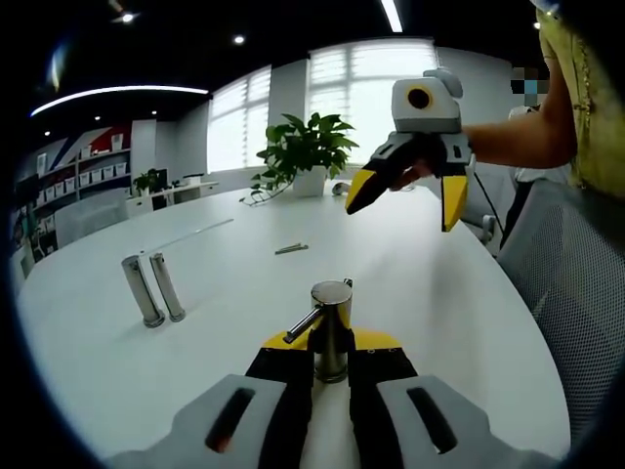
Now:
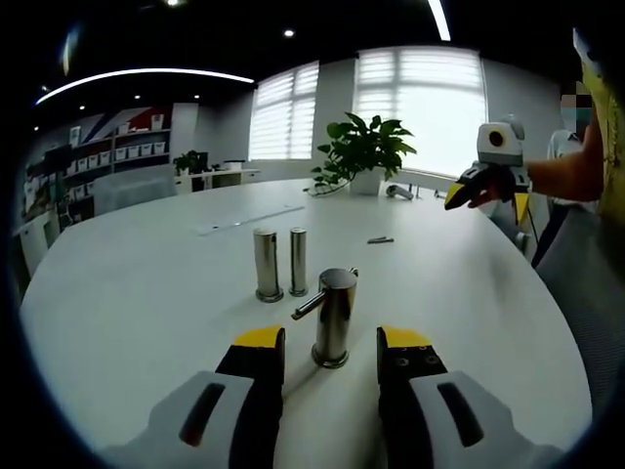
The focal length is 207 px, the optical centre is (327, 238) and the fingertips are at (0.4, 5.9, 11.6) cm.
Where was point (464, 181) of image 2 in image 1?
[375, 165]
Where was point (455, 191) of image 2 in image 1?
[364, 180]
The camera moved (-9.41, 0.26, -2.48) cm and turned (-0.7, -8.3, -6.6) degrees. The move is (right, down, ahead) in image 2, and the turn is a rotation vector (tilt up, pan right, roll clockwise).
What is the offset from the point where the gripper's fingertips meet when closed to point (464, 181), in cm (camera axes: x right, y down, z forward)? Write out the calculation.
Same point in image 1: (375, 165)
Lens distortion: too large to triangulate
Estimated depth ≈ 23.7 cm
Right of the camera ≈ 19.3 cm
Down from the camera ≈ -8.1 cm
Offset = (right, down, depth) - fingertips = (19.3, -8.1, 23.7) - (0.4, 5.9, 11.6) = (18.9, -14.0, 12.1) cm
Would closing now pinch that exact spot? no
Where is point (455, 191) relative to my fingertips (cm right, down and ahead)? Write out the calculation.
Same point in image 1: (364, 180)
Lens distortion: too large to triangulate
Estimated depth ≈ 23.8 cm
Right of the camera ≈ 17.5 cm
Down from the camera ≈ -6.5 cm
Offset = (right, down, depth) - fingertips = (17.5, -6.5, 23.8) - (0.4, 5.9, 11.6) = (17.1, -12.4, 12.2) cm
Would closing now pinch that exact spot? no
